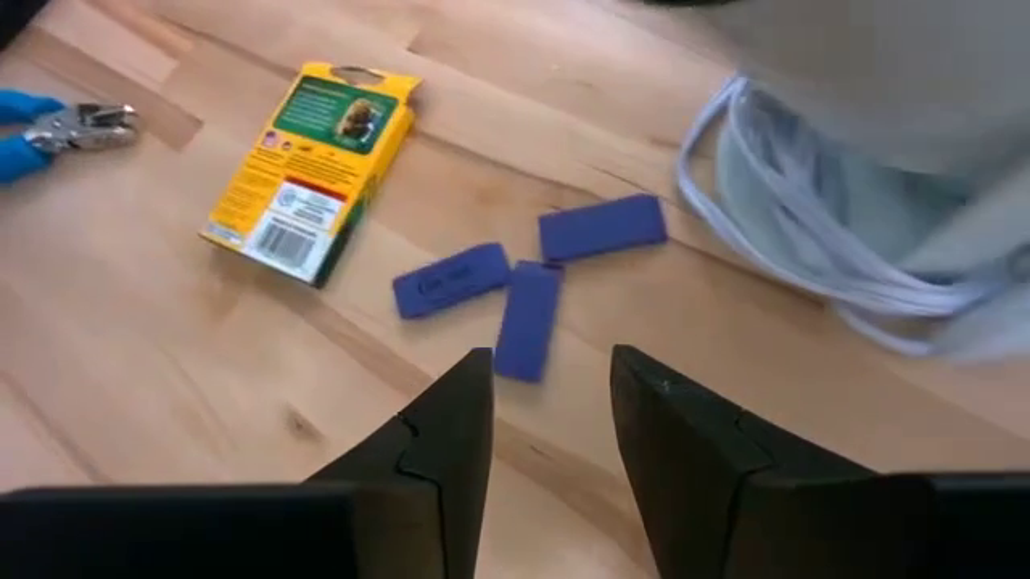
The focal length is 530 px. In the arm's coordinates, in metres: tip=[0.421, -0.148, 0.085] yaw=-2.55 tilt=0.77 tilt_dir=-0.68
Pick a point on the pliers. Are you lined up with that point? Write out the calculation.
Pliers: at (87, 126)
Where the gripper would land if it went straight down: (612, 425)
Gap right in the picture: about -0.286 m
Gap up in the picture: about 0.174 m
Picture right, in the arm's axes = (cos(yaw), sin(yaw)) = (cos(-2.55), sin(-2.55)) = (-0.830, -0.558)
Picture up, in the arm's axes = (-sin(yaw), cos(yaw)) = (0.558, -0.830)
Move = gap right * picture right + gap up * picture up = -0.286 * (-0.830, -0.558) + 0.174 * (0.558, -0.830) = (0.334, 0.015) m
Goal = tip + move = (0.421, -0.148) + (0.334, 0.015) = (0.755, -0.133) m
Distance to move = sqrt(0.334^2 + 0.015^2) = 0.334 m
Lined up (within 0.02 m)? 0.334 >= 0.02, so no
